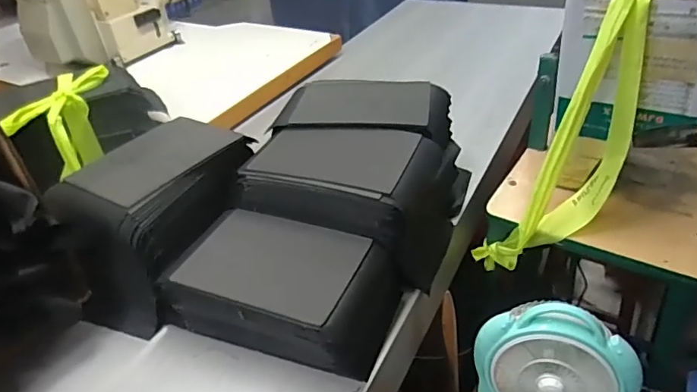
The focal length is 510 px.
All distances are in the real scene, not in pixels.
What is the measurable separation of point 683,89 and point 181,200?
2.315ft

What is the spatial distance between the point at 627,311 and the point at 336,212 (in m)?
1.078

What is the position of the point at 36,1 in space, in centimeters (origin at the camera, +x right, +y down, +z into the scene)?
(-76.4, -47.6, 125.6)

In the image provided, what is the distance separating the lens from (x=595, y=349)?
0.735m

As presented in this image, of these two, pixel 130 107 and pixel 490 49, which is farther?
pixel 490 49

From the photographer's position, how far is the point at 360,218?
26.76 inches

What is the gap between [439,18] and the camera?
64.03 inches

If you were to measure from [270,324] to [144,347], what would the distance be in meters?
0.216

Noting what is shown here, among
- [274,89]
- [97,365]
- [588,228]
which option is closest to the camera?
[97,365]

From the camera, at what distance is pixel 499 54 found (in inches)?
52.60

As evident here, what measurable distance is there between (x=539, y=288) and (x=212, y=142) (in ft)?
3.765

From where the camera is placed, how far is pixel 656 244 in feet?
2.432

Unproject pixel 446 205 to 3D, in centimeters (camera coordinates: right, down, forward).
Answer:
(15.9, 1.6, 82.4)

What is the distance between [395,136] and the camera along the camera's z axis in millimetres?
729

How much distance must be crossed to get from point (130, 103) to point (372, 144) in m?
0.504

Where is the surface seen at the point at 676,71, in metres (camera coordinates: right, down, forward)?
(0.440, -0.167, 0.666)

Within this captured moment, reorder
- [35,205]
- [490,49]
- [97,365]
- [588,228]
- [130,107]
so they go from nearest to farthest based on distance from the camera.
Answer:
[35,205]
[97,365]
[588,228]
[130,107]
[490,49]

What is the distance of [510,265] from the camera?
82.2 cm

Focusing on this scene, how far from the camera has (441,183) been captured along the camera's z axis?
2.682 ft

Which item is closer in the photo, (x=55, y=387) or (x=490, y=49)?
(x=55, y=387)

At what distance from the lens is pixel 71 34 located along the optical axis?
1283 mm

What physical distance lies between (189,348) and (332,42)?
0.982 meters

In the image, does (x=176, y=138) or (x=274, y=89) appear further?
(x=274, y=89)
